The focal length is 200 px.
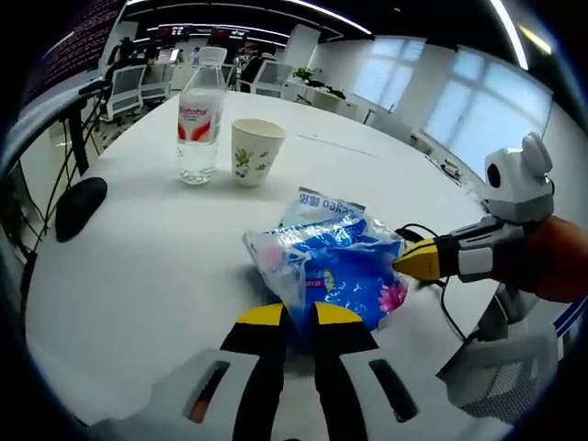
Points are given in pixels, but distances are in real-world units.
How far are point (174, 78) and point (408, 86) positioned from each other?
4.901 metres

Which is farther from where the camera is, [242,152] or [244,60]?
[244,60]

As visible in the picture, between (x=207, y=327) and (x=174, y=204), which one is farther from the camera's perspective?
(x=174, y=204)

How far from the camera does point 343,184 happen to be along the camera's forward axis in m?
0.359

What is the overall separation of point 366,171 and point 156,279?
1.540 feet

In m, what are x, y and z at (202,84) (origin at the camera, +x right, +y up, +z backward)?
(-0.104, 0.144, -0.152)

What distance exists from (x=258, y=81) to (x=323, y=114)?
1.543 m

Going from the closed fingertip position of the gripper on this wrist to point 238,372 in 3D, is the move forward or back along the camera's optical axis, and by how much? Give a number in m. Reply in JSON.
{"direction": "back", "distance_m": 0.078}

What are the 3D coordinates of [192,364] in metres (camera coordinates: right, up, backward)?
(-0.078, -0.105, -0.095)

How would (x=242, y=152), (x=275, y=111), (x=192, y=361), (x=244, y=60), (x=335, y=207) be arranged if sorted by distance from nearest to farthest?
(x=192, y=361)
(x=242, y=152)
(x=335, y=207)
(x=275, y=111)
(x=244, y=60)

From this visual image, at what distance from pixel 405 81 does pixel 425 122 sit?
3.156 feet

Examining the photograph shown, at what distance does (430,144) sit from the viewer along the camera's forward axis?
217.9 centimetres

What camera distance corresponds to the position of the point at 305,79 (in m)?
2.939

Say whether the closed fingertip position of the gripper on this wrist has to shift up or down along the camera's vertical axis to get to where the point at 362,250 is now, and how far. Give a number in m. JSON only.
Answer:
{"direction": "up", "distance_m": 0.023}

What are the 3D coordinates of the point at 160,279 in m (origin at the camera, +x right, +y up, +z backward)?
(-0.121, -0.053, -0.131)

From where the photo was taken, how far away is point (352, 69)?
3451 mm

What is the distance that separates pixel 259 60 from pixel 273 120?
1.981 m

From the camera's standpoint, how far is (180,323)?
11.4cm

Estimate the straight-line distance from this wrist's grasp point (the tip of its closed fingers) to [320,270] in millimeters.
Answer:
31

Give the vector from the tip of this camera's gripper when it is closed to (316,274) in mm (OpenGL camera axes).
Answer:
(15, 9, -18)

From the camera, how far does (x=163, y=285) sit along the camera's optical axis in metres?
0.129

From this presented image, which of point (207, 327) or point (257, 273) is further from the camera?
point (257, 273)

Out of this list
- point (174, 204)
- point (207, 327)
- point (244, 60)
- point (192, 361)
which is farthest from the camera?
point (244, 60)

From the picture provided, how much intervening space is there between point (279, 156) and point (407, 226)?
10.94 inches

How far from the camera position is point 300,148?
1.394ft

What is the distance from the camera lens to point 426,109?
2.128 m

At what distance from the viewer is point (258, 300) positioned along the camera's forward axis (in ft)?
0.503
